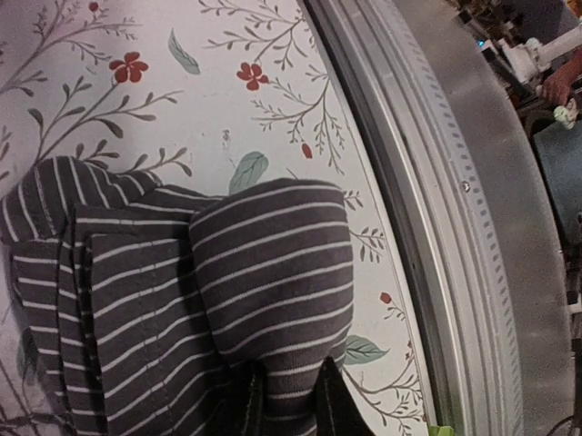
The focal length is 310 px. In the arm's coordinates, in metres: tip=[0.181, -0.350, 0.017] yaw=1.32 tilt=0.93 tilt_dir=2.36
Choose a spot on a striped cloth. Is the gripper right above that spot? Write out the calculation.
Striped cloth: pixel (152, 286)
Where the gripper would land: (289, 370)
Error right in the image ≈ -0.045 m
Error up in the image ≈ 0.026 m
Image right, in the arm's axes = (cos(yaw), sin(yaw)) = (cos(1.32), sin(1.32)) = (0.248, 0.969)
Image up, in the arm's axes = (-sin(yaw), cos(yaw)) = (-0.969, 0.248)
Move = error right × image right + error up × image up = -0.045 × (0.248, 0.969) + 0.026 × (-0.969, 0.248) = (-0.036, -0.037) m
Goal = tip + move = (0.181, -0.350) + (-0.036, -0.037) = (0.145, -0.387) m
Length of the move = √((-0.036)² + (-0.037)²) = 0.052 m
Lined up (within 0.02 m)? 0.052 ≥ 0.02, so no
